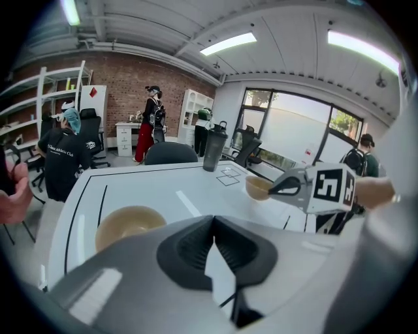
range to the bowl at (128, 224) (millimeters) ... 128
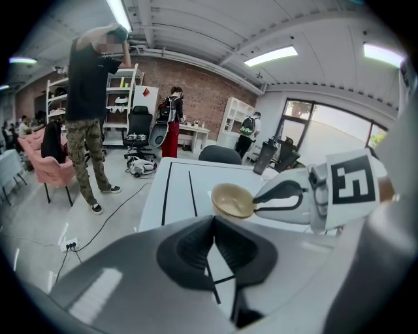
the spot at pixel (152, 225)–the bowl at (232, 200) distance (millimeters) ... 213
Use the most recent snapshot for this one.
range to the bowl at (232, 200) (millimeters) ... 275
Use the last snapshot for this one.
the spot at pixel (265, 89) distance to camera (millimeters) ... 2769
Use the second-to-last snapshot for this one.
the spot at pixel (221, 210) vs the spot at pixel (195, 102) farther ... spot at pixel (195, 102)
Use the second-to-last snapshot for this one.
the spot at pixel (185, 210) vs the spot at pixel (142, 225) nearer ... spot at pixel (142, 225)
